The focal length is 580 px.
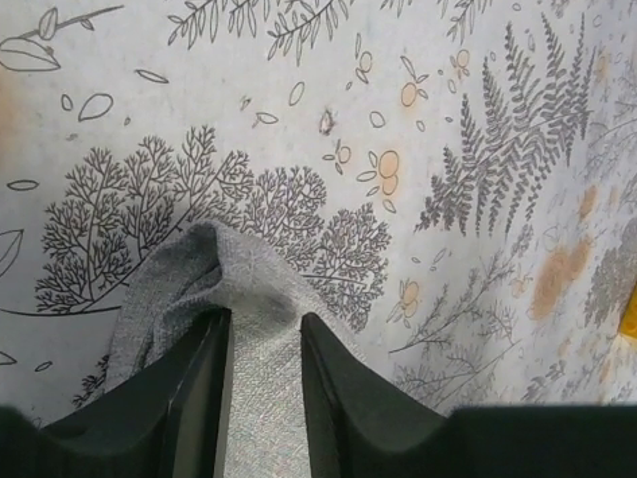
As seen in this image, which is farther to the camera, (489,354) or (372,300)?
(489,354)

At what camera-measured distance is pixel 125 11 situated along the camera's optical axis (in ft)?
0.39

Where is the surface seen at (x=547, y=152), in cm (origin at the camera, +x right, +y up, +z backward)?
(11.2, 4.2, -29.6)

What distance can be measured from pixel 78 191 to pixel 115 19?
0.120ft

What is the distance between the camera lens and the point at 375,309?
21.9 cm

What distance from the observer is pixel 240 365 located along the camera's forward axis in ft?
0.55

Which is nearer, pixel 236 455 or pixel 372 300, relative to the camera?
pixel 236 455

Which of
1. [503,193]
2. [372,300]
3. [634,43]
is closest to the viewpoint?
[372,300]

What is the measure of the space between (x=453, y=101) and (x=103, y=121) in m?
0.14

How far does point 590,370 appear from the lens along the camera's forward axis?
18.94 inches

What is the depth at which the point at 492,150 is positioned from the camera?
25.3cm

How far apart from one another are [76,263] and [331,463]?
0.07m

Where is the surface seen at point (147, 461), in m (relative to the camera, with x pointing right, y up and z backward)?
(-0.018, -0.024, -0.060)

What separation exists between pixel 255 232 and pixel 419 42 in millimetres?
87

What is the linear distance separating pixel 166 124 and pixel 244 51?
0.03 m

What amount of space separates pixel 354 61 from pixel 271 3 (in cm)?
3.7

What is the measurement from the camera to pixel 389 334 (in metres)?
0.23

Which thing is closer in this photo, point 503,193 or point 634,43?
point 503,193

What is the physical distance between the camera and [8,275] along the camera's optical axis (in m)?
0.11

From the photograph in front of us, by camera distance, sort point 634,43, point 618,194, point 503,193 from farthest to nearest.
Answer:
point 618,194
point 634,43
point 503,193

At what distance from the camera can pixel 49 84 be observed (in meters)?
0.11

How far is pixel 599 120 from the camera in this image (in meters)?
0.34

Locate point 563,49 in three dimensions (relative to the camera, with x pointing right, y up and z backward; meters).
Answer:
(0.112, 0.088, -0.278)
